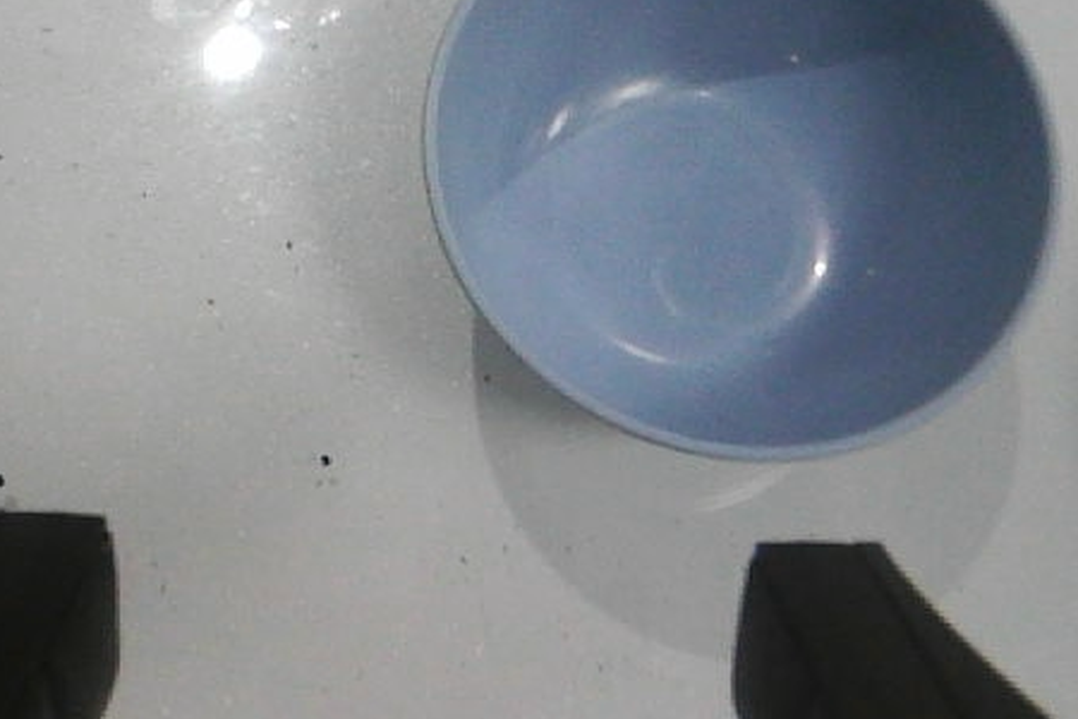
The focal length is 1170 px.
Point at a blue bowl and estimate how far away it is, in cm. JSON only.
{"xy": [741, 166], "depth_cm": 30.3}
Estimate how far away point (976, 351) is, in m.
0.239
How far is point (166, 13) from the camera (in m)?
0.317
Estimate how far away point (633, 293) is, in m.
0.295
